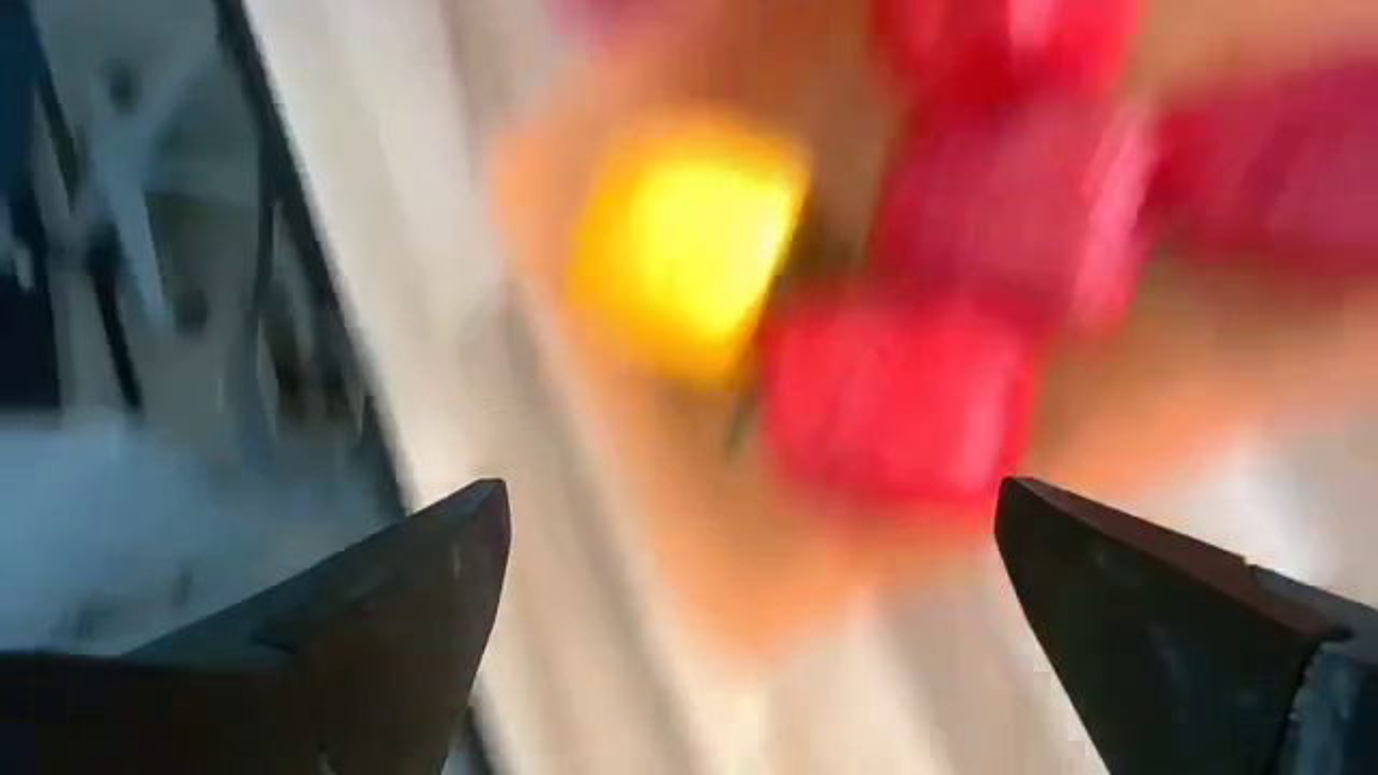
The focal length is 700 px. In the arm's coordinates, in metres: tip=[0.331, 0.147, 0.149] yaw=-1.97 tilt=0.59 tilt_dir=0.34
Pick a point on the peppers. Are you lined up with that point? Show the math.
Peppers: at (905, 399)
Where the gripper would land: (872, 478)
Error right in the picture ≈ 0.009 m
Error up in the picture ≈ 0.021 m
Picture right, in the arm's axes = (cos(yaw), sin(yaw)) = (cos(-1.97), sin(-1.97)) = (-0.389, -0.921)
Picture up, in the arm's axes = (-sin(yaw), cos(yaw)) = (0.921, -0.389)
Move = error right × picture right + error up × picture up = 0.009 × (-0.389, -0.921) + 0.021 × (0.921, -0.389) = (0.016, -0.016) m
New position = tip + move = (0.331, 0.147) + (0.016, -0.016) = (0.347, 0.131) m
Distance to move = √(0.016² + (-0.016)²) = 0.023 m
Lined up (within 0.02 m)? 0.023 ≥ 0.02, so no
